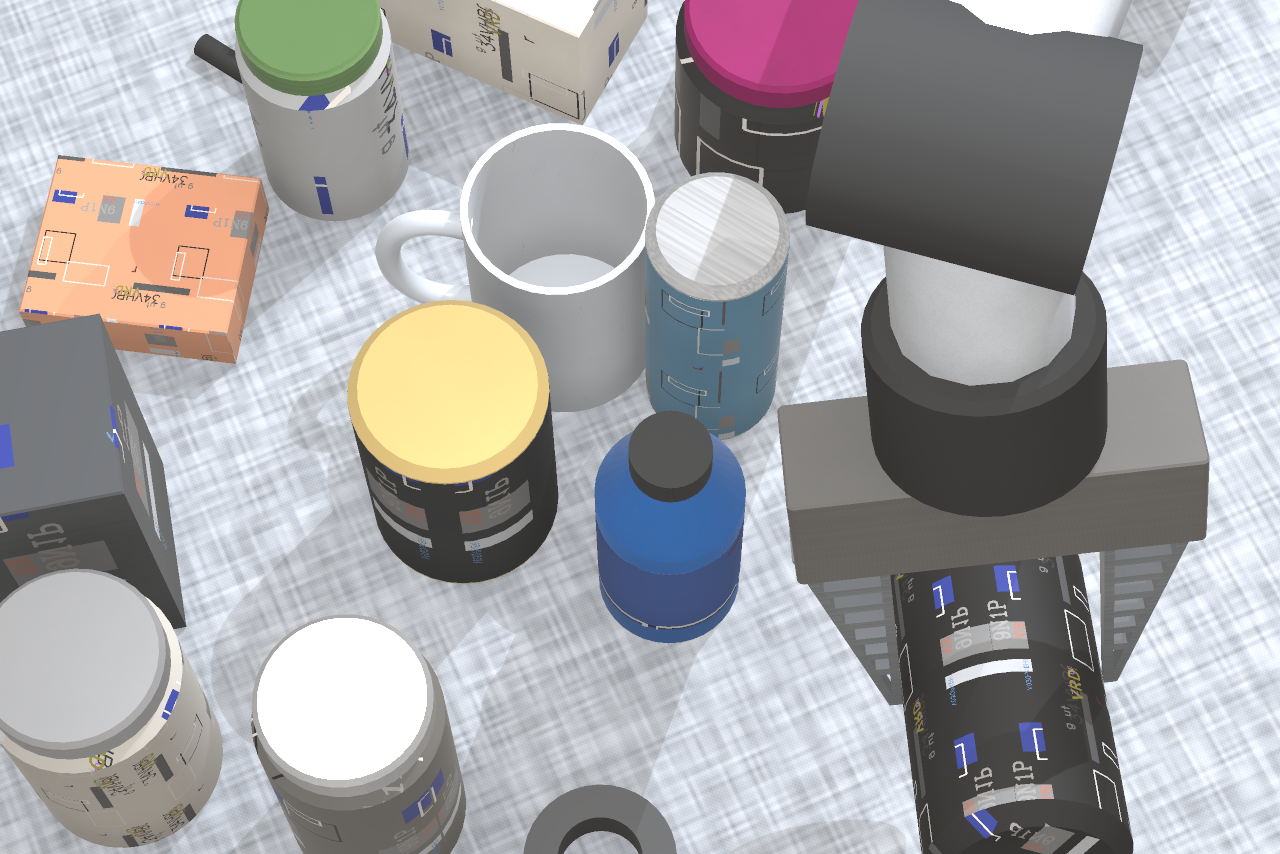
closer to camera: the jar located at x=104, y=709 or point x=514, y=3? Tell me briefly.
Answer:
The jar located at x=104, y=709 is in front.
Estimate how far the jar located at x=104, y=709 lies from point x=277, y=18 in the physical scene. Use centimeters. Tell me briefly.
Answer:
28.5cm
Estimate the distance from the camera to the can located at x=456, y=439. Use centimeters. Tell me briefly.
Answer:
Estimated at 96.7cm.
please estimate depth for point x=1212, y=509
Use centimeters. Tell me briefly.
Answer:
107.3cm or so.
Can you tell how far point x=1022, y=747 is from the camera, in centimeters? Tell me briefly.
Answer:
It's roughly 84.0cm from the lens.
From the camera's point of view, is point x=583, y=366 more than 50cm away?
Answer:
yep
I'd like to know the distance between point x=514, y=3 and the can located at x=456, y=439. Use centimeters. Tell me briefly.
Answer:
Best guess: 21.5cm.
What's the camera's distance to point x=541, y=833, in centimeters? Tell me briefly.
Answer:
Somewhere near 100.0cm.
